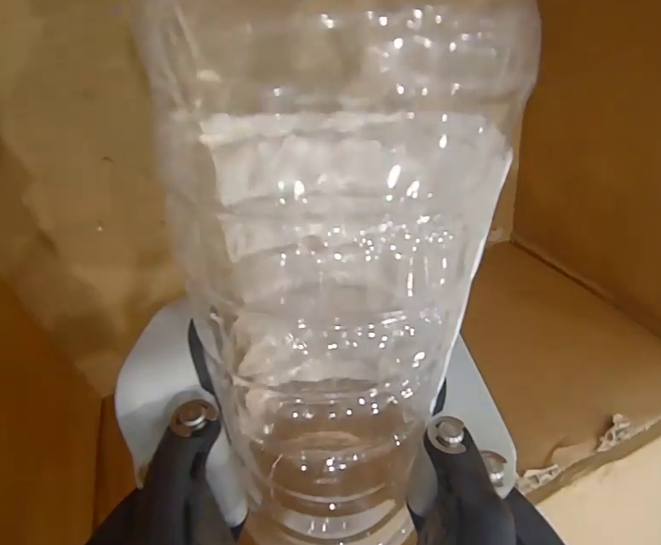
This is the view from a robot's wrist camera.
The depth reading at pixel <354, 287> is 7.9 centimetres.
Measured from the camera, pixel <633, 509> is 16.3 centimetres away.
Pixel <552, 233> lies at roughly 25.7 centimetres from the camera.
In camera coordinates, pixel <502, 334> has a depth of 22.0 centimetres.
